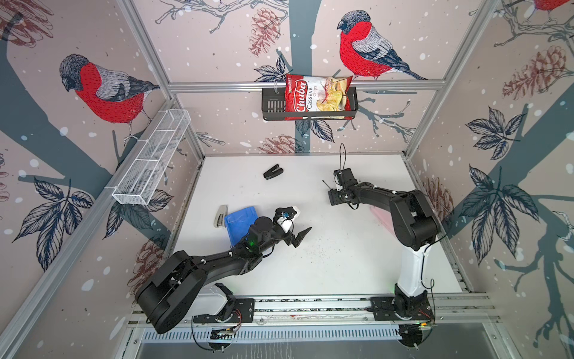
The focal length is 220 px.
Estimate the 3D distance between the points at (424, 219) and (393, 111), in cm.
69.1
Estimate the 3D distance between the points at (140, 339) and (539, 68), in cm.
142.5
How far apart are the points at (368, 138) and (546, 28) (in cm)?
70.5
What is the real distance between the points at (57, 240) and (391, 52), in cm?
121.0
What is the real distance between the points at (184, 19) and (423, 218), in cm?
100.7
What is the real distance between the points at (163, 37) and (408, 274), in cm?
115.0
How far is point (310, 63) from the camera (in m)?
0.91
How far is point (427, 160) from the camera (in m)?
1.11
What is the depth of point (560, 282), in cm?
55.8
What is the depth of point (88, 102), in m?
0.61
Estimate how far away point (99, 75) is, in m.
0.64
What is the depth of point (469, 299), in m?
0.78
